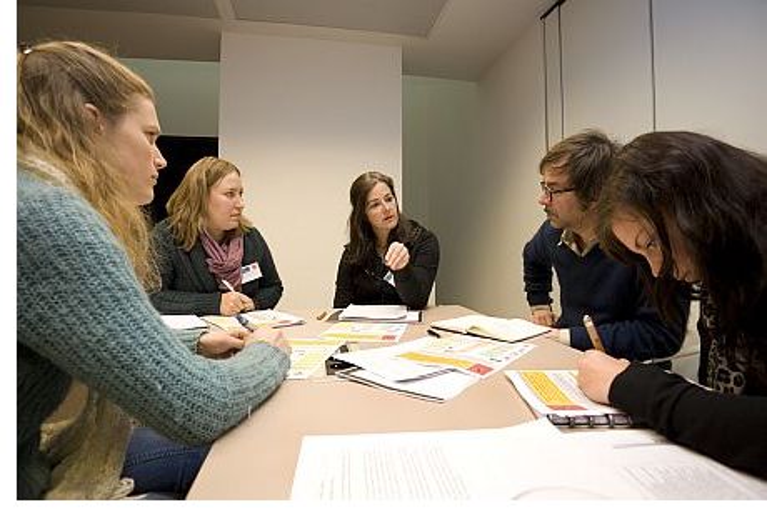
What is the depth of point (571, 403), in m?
0.58
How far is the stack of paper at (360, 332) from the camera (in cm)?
110.6
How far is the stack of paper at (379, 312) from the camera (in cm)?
134.7
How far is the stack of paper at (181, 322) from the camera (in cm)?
104.5
